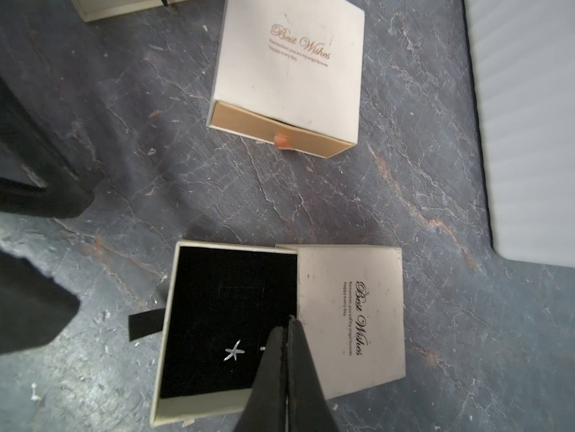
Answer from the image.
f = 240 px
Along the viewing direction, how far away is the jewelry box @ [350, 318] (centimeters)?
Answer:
14.6 cm
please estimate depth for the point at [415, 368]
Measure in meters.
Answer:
0.214 m
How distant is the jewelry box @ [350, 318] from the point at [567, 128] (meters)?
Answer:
0.238 m
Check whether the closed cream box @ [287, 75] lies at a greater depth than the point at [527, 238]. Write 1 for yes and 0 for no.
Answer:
0
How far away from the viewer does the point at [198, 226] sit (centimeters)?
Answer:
14.7 cm
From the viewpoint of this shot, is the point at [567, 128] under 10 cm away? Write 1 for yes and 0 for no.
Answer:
0
